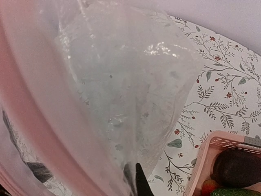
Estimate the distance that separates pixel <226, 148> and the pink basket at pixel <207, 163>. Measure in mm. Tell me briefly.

They're about 49mm apart.

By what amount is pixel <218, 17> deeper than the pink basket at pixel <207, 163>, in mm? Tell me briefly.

Something like 79mm.

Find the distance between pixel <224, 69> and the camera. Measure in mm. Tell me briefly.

It's roughly 295mm from the lens.

